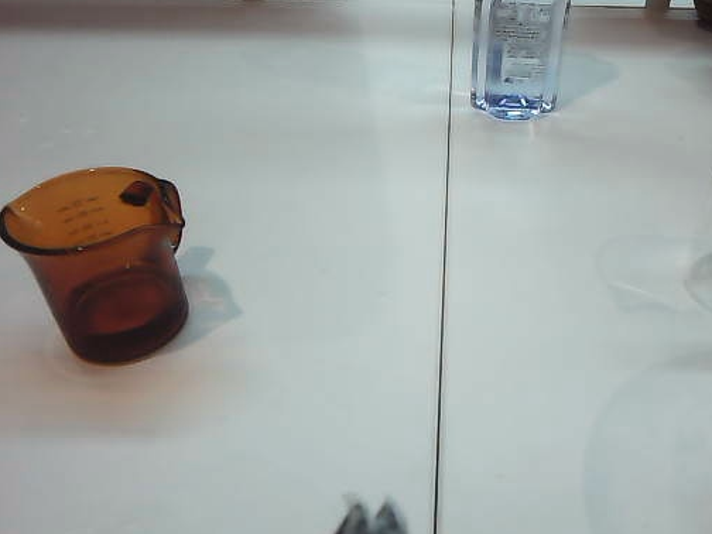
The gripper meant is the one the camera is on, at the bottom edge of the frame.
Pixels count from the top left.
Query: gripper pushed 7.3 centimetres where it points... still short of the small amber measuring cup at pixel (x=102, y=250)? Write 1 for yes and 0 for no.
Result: 1
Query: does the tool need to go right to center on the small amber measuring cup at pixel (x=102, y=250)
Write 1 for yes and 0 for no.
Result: 0
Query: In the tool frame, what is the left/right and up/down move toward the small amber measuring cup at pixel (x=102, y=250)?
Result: left by 11.3 centimetres, down by 3.4 centimetres
